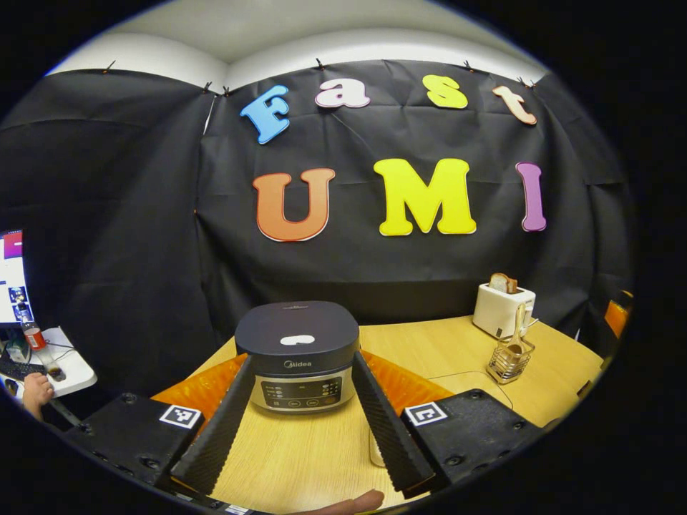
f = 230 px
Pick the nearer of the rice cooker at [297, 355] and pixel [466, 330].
rice cooker at [297, 355]
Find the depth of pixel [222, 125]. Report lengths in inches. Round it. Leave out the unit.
31
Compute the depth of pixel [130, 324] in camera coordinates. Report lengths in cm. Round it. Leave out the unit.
51
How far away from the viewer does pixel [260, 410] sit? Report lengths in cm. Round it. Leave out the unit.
31
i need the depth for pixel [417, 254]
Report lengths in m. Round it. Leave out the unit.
0.72
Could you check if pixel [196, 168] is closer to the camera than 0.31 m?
no
